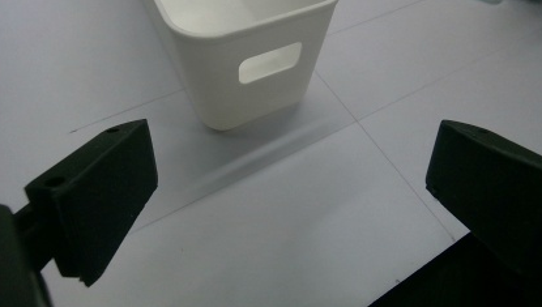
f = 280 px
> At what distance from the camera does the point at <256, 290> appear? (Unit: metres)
Maybe 0.165 metres.
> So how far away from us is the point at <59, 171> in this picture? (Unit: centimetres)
About 6.2 centimetres.
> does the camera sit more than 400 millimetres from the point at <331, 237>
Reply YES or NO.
NO
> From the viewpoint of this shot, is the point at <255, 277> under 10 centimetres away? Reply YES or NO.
NO
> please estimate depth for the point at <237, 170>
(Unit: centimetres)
It's 20.0 centimetres away.
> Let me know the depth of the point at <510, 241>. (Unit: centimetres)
Around 6.5 centimetres.
